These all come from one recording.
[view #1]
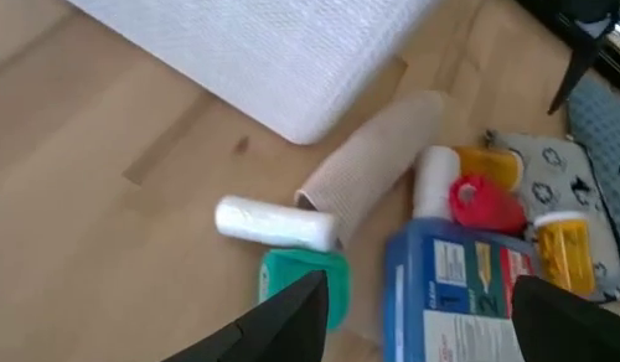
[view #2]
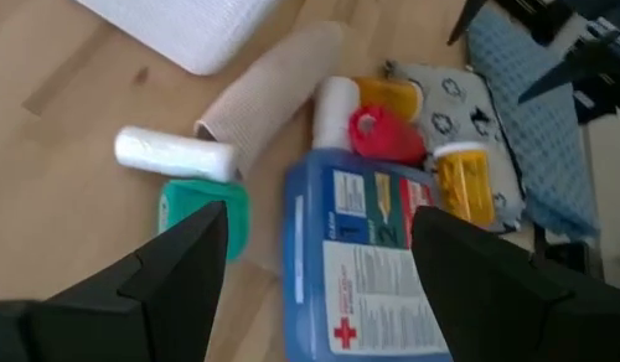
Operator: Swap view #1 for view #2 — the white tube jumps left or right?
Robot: left
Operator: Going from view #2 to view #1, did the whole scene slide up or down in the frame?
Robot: down
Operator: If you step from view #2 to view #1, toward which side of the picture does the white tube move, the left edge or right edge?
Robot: right edge
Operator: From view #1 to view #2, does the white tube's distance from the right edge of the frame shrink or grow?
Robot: grow
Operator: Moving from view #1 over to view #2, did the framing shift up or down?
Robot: down
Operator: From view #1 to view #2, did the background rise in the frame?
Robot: yes
